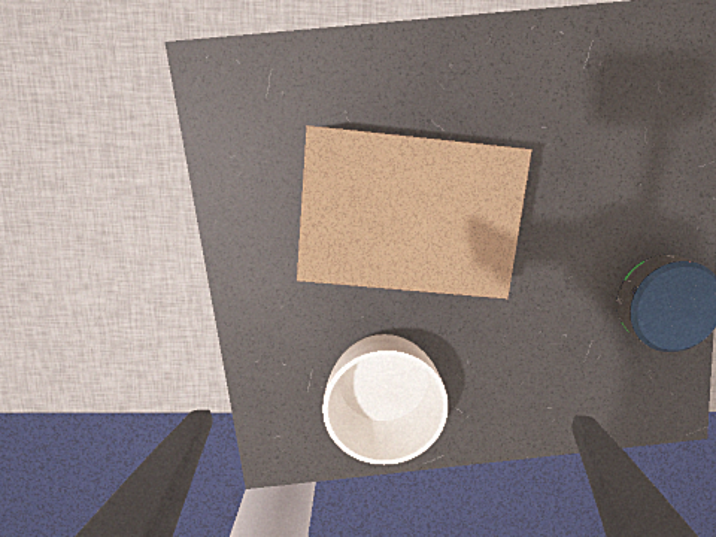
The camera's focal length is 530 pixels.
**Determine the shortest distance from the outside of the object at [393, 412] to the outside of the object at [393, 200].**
5.7 cm.

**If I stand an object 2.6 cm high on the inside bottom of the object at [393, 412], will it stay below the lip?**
Yes.

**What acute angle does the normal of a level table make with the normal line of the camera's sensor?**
14°.

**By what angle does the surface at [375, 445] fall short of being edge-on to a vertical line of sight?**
4°.

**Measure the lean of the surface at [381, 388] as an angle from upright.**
90°.

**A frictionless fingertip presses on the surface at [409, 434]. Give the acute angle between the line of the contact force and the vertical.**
84°.

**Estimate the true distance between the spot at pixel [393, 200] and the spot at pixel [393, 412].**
22.3 cm.

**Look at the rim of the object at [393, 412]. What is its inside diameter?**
9.8 cm.

